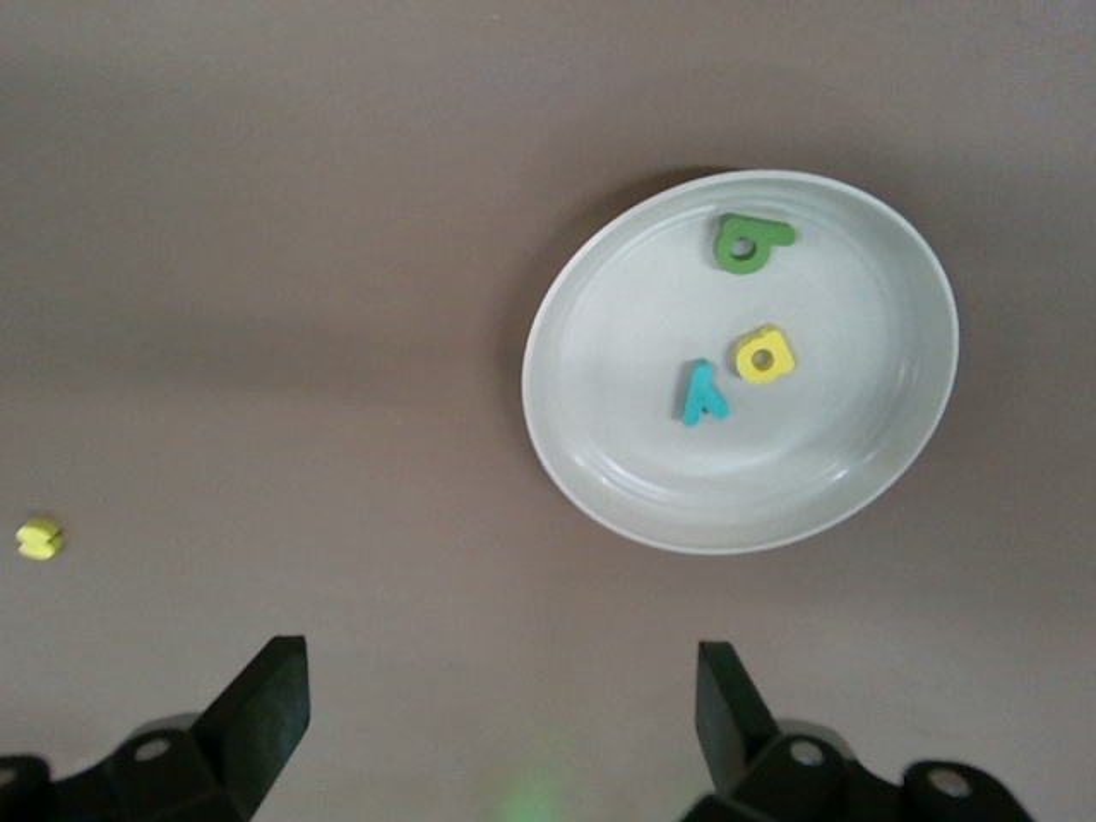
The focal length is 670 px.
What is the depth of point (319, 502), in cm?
38.4
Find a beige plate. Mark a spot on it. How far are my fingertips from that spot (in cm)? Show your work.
Where the fingertips would meet: at (508, 655), depth ≈ 16.4 cm
Beige plate: at (600, 437), depth ≈ 34.6 cm
Forward = object depth − fingertip depth = 34.6 − 16.4 = 18.2 cm
Right of the fingertips ≈ 3.6 cm
Down from the fingertips ≈ -4.7 cm
Straight-line distance = √(forward² + right² + down²) = √(18.2² + 3.6² + (-4.7)²) = 19.1 cm
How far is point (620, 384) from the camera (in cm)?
33.3
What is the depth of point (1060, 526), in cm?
37.0
